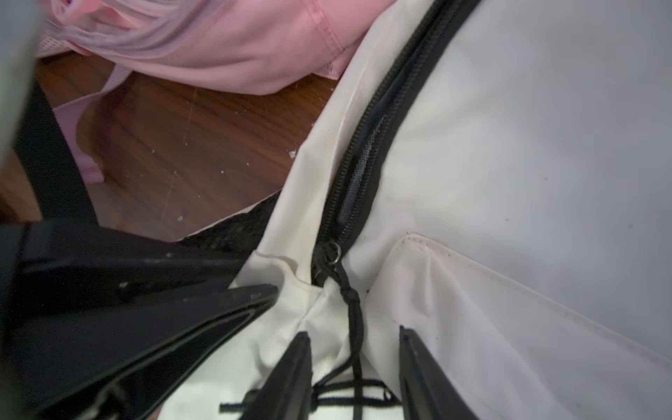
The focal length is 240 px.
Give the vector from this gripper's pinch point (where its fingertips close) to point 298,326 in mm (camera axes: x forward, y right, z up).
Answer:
(39, -22, -13)

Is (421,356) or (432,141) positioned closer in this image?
(421,356)

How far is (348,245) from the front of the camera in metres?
0.14

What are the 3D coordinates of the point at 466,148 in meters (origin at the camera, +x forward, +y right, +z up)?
(0.126, 0.069, 0.029)

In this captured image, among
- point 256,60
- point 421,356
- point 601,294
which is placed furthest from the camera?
point 256,60

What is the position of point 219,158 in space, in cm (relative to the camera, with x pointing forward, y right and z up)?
(19.5, -9.7, 3.7)

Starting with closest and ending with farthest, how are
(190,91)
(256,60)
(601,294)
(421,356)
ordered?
(421,356)
(601,294)
(256,60)
(190,91)

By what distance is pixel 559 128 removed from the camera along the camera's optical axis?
0.381 ft

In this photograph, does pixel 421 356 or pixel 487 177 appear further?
pixel 487 177

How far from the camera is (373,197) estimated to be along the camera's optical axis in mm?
135

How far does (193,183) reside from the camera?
0.646 feet

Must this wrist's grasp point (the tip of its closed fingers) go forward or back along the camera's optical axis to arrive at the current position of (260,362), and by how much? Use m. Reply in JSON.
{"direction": "forward", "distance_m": 0.034}

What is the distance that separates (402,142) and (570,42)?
0.09 meters

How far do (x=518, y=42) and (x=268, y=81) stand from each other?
0.14m

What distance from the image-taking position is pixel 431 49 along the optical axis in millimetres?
124

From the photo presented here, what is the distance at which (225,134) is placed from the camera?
0.648ft

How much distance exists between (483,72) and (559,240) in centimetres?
8.7

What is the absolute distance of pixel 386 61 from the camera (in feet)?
0.42

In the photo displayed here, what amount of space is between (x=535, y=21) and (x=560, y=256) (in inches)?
4.41

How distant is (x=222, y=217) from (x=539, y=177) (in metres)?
0.20

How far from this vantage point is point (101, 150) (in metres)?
0.22

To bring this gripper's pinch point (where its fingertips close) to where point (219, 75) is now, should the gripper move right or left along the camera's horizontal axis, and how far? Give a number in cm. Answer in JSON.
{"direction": "left", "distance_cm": 7.6}

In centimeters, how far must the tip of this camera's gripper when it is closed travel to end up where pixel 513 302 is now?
8.9

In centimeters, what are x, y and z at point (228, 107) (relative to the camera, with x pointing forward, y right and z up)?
(20.0, -9.2, 7.9)

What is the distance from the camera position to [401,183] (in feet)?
0.43

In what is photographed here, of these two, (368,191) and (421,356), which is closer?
(421,356)

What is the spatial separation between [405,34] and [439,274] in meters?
0.12
